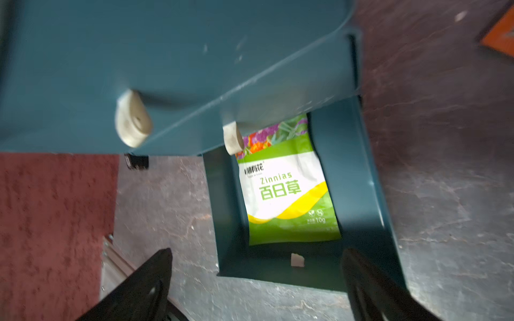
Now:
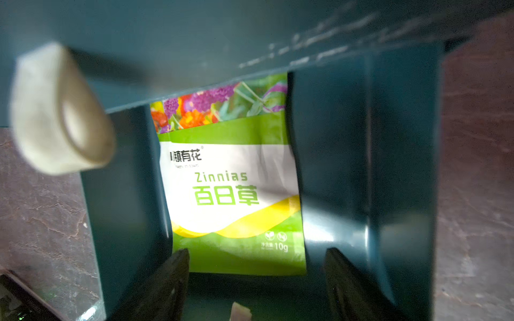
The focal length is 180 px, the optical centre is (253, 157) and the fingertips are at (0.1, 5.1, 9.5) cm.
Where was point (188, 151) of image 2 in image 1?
[255, 166]
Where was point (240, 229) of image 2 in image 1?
[291, 211]
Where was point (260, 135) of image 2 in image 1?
[295, 148]
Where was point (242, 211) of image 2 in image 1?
[291, 198]
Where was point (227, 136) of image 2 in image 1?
[277, 152]
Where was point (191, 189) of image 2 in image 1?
[258, 190]
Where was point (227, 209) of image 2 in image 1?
[282, 199]
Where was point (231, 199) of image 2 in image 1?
[283, 191]
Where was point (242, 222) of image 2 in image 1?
[292, 206]
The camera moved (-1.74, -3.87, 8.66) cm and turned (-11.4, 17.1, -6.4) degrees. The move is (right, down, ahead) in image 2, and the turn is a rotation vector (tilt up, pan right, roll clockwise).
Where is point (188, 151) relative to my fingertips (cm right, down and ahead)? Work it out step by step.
Match in image 1: (255, 166)
Lens distortion: small, but non-square pixels can throw off triangulation
Depth by eye ~ 14.9 cm
Right of the camera = (x - centre x) * depth / focal length = (188 - 253) * 14.9 / 180 = -5.4 cm
Down from the camera = (y - centre y) * depth / focal length = (151 - 157) * 14.9 / 180 = -0.5 cm
From the fingertips = (right, down, depth) - fingertips = (-5.4, -0.5, 14.9) - (0.1, 5.1, 9.5) = (-5.5, -5.6, 5.4) cm
If I closed now, would that point be between the fingertips? no
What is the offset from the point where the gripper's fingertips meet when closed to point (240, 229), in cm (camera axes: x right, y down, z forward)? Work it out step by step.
Match in image 1: (291, 211)
Lens distortion: small
With the camera's turn undone = (291, 211) rotated by (11.4, -17.1, 6.4) degrees = (232, 174)
Shift in y = 174 - 229 = -55 px
Pixels from centre = 174 - 157 = 17 px
Depth = (focal length * move down - pixels from centre * move ahead) / shift = (180 * (-3.87) - 17 * 8.66) / (-55) = (-696.6 - 147.22) / (-55) = -843.82 / (-55) = 15.3 cm
Right of the camera ~ -1.2 cm
Down from the camera ~ 5.7 cm
From the fingertips = (right, down, depth) - fingertips = (-1.2, 5.7, 15.3) - (0.1, 5.1, 9.5) = (-1.3, 0.6, 5.8) cm
If I closed now, would that point be between the fingertips? no
